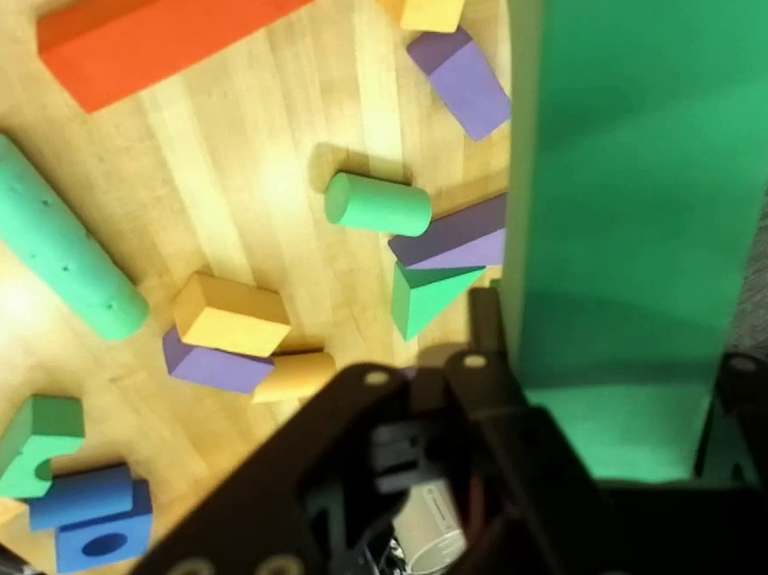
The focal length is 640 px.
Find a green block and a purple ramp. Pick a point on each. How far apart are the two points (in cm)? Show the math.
Green block: pixel (41, 436), depth ≈ 47.1 cm
Purple ramp: pixel (461, 241), depth ≈ 53.6 cm
Gap in the image plane ≈ 34.1 cm
Depth gap = 53.6 - 47.1 = 6.5 cm
Distance = √(gap in the image plane² + depth gap²) = √(34.1² + 6.5²) = 34.7 cm
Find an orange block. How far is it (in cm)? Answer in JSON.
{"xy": [143, 30], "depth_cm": 31.4}
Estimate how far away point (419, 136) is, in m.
0.48
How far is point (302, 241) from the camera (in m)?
0.51
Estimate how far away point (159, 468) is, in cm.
62.3
